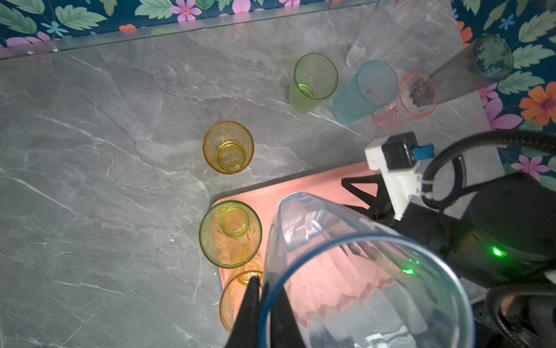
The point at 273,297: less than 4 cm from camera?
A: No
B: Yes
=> A
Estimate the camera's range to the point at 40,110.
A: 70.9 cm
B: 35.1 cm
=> B
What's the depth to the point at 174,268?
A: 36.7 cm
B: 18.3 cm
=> A
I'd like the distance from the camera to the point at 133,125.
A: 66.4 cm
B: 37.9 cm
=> B
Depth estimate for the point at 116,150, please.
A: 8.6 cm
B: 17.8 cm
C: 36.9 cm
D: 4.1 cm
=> C
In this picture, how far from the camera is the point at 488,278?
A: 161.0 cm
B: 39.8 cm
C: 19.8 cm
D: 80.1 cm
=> C
